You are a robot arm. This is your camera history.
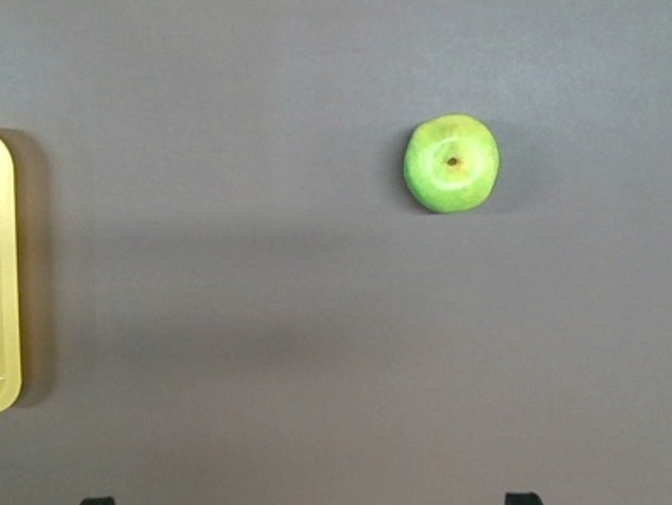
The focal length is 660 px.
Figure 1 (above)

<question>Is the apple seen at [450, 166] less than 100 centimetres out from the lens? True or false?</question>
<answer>true</answer>
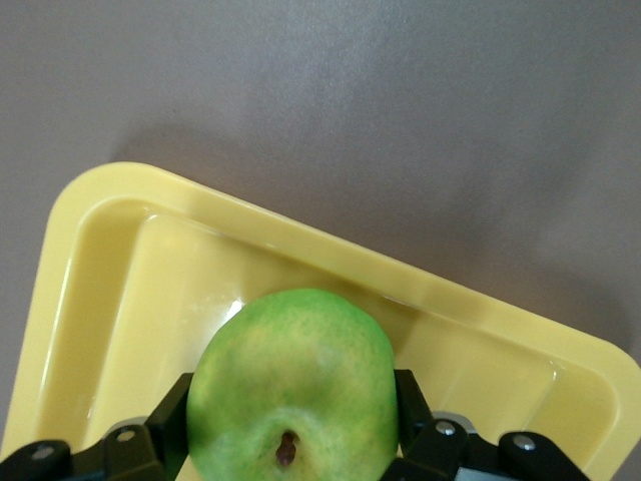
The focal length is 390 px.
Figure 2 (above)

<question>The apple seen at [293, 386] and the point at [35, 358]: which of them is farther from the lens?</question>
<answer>the point at [35, 358]</answer>
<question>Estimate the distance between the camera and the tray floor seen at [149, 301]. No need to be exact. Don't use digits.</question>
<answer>nineteen centimetres</answer>
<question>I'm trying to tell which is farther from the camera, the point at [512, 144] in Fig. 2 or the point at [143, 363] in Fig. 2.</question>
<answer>the point at [143, 363] in Fig. 2</answer>
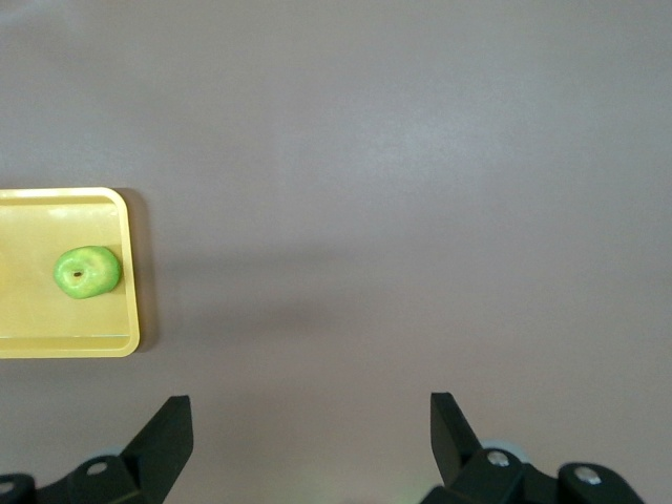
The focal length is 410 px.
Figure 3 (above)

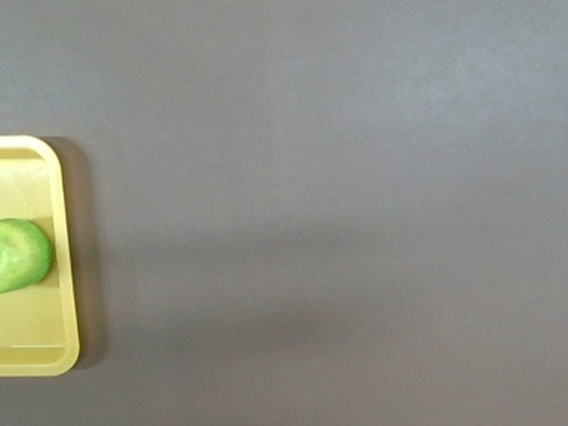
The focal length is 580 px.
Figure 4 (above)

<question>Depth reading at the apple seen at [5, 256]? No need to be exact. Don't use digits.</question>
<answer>sixty-one centimetres</answer>
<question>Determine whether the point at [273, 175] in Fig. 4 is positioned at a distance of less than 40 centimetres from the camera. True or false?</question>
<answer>false</answer>
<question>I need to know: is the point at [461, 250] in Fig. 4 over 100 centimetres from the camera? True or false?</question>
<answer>false</answer>
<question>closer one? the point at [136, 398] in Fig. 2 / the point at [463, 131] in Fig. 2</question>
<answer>the point at [463, 131] in Fig. 2</answer>
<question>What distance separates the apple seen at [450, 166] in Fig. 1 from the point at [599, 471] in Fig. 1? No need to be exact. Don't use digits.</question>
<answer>thirty-three centimetres</answer>
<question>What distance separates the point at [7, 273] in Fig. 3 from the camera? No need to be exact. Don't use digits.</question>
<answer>sixty-five centimetres</answer>
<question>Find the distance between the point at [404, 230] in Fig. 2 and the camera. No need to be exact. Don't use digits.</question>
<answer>eighteen centimetres</answer>
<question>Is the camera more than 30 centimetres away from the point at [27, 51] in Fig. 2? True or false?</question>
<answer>false</answer>
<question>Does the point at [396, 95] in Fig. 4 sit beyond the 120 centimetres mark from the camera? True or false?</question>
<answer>false</answer>
